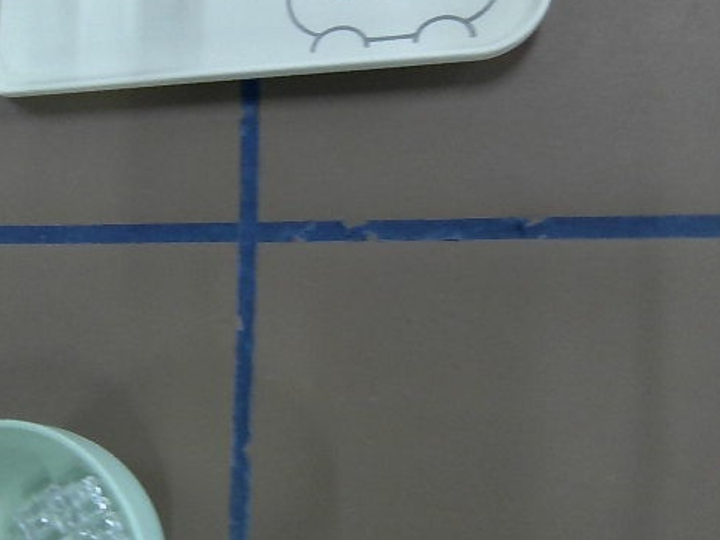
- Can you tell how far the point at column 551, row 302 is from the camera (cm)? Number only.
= 30.7
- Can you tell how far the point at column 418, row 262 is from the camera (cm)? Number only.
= 32.1
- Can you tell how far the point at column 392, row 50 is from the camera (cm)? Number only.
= 33.0
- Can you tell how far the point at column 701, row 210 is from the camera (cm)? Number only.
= 30.0
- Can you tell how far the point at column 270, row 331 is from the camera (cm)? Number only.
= 33.1
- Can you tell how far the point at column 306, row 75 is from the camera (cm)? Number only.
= 34.2
